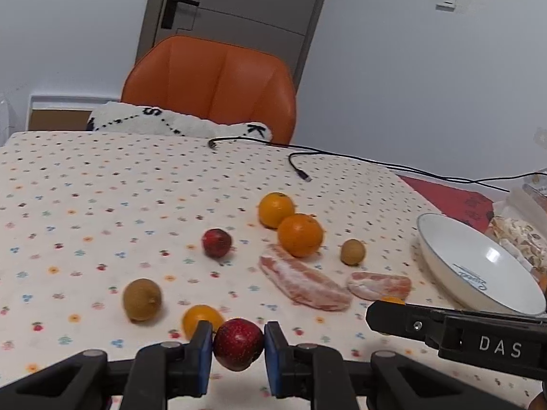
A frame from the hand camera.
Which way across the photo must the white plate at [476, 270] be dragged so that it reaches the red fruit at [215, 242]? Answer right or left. left
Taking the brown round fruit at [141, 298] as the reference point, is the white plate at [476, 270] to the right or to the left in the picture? right
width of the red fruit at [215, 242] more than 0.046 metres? No
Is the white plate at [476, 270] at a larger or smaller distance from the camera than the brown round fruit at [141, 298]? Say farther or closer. farther
